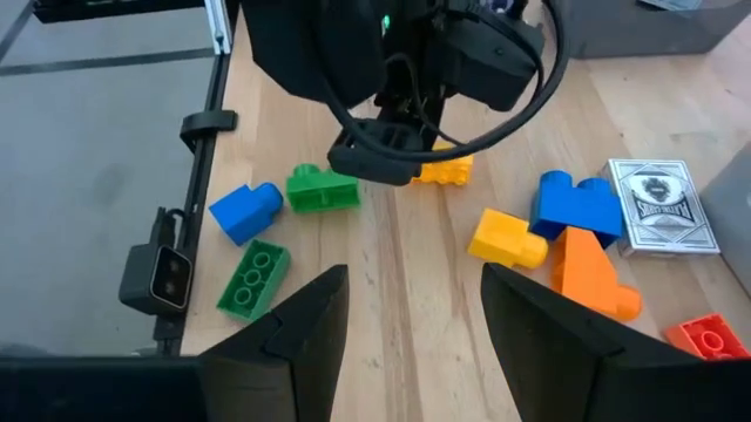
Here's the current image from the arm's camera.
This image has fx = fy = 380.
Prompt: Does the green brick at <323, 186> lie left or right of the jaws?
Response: left

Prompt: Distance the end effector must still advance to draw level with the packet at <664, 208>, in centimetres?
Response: ~20.2 cm

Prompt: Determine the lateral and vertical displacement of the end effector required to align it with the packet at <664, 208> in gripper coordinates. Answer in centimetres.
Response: 23.1 cm right / 5.1 cm down

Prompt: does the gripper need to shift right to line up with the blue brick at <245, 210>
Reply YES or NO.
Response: NO

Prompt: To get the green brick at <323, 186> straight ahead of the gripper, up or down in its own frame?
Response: down

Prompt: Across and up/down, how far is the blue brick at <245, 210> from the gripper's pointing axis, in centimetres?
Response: 12.4 cm left / 5.6 cm down

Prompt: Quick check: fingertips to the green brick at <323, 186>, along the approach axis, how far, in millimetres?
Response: ~222 mm

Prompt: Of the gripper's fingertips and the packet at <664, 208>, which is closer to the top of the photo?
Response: the packet at <664, 208>

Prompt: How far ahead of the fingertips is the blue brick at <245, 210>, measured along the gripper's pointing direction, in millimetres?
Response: ~209 mm

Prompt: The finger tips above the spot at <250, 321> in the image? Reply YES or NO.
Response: YES

